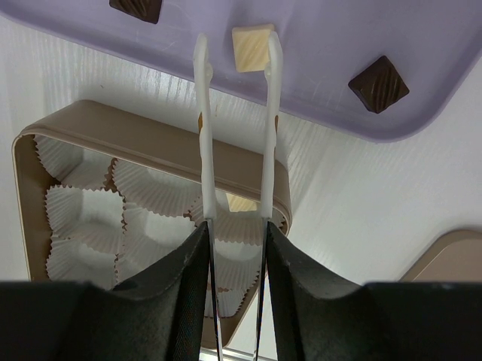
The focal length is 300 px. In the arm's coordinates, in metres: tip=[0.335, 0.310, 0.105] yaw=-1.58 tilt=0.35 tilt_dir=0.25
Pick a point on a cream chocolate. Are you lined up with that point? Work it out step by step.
Cream chocolate: pixel (252, 47)
Spot straight below the gripper: (243, 172)
Offset right in the picture ~ 0.004 m
Offset up in the picture ~ 0.074 m
Picture right, in the arm's axes = (cos(yaw), sin(yaw)) = (cos(-1.58), sin(-1.58)) = (-0.009, -1.000)
Picture up, in the arm's axes = (-sin(yaw), cos(yaw)) = (1.000, -0.009)
Move = offset right * picture right + offset up * picture up = 0.004 * (-0.009, -1.000) + 0.074 * (1.000, -0.009) = (0.074, -0.005) m
Goal = tip + move = (0.335, 0.310) + (0.074, -0.005) = (0.409, 0.305) m
Length of the move = sqrt(0.074**2 + (-0.005)**2) = 0.074 m
Lined up (within 0.02 m)? 0.074 >= 0.02, so no
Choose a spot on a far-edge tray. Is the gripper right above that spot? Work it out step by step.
Far-edge tray: pixel (422, 113)
Spot straight below the gripper: (243, 172)
Offset right in the picture ~ 0.120 m
Offset up in the picture ~ 0.032 m
Picture right, in the arm's axes = (cos(yaw), sin(yaw)) = (cos(-1.58), sin(-1.58)) = (-0.009, -1.000)
Picture up, in the arm's axes = (-sin(yaw), cos(yaw)) = (1.000, -0.009)
Move = offset right * picture right + offset up * picture up = 0.120 * (-0.009, -1.000) + 0.032 * (1.000, -0.009) = (0.031, -0.120) m
Goal = tip + move = (0.335, 0.310) + (0.031, -0.120) = (0.366, 0.190) m
Length of the move = sqrt(0.031**2 + (-0.120)**2) = 0.124 m
Lined up (within 0.02 m)? 0.124 >= 0.02, so no
